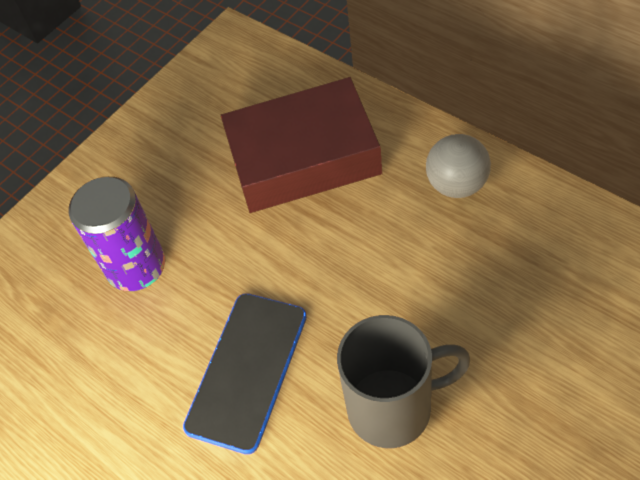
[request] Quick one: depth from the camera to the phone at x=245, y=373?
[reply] 820 mm from the camera.
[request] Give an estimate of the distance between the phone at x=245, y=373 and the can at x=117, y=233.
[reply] Approximately 182 mm.
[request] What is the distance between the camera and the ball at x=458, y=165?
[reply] Looks like 862 mm.
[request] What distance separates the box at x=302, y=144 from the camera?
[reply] Roughly 911 mm.
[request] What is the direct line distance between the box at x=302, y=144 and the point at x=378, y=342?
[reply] roughly 256 mm
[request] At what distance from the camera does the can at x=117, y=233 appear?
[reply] Somewhere near 801 mm.
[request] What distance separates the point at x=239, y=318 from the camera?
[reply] Maybe 853 mm.
